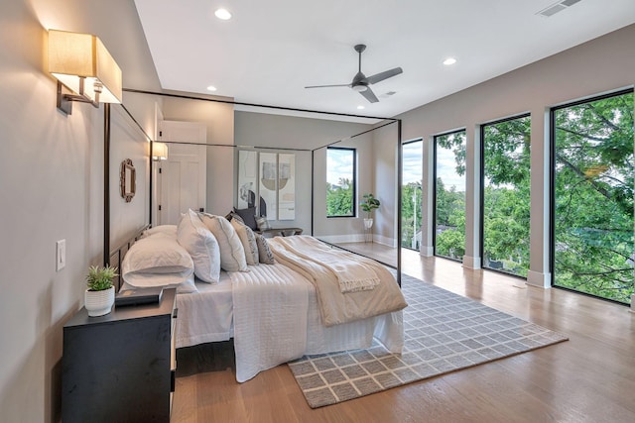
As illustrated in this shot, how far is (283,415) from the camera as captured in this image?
1.82m

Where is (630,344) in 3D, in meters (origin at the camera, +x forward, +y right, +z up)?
(2.67, 2.63, -1.12)

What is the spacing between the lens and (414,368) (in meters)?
2.30

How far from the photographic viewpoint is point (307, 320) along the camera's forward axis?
2309 millimetres

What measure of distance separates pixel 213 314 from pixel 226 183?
401 centimetres

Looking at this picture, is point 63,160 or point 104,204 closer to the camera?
point 63,160

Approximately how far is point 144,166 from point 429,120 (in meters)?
5.13

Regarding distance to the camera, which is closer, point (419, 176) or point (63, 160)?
point (63, 160)

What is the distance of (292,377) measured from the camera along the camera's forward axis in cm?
218

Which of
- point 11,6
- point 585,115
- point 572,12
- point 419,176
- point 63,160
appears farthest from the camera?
point 419,176

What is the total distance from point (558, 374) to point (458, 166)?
4141 millimetres

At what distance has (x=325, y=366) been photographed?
91.2 inches

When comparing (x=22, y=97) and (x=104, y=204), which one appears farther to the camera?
(x=104, y=204)

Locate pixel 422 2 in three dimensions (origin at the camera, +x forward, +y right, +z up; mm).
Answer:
(2982, 983, 1966)

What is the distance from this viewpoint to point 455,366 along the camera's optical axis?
2330 millimetres

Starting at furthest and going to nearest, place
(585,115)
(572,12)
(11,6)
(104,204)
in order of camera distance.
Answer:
(585,115)
(572,12)
(104,204)
(11,6)

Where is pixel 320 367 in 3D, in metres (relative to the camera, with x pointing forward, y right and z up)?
(2.30, 0.03, -1.13)

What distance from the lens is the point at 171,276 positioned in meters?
2.04

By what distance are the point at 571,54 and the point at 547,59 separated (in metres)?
0.29

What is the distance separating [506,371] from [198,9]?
4.09 metres

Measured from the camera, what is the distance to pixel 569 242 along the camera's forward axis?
4.13 m

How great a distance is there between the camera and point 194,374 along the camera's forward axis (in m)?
2.20

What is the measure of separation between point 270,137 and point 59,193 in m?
5.95
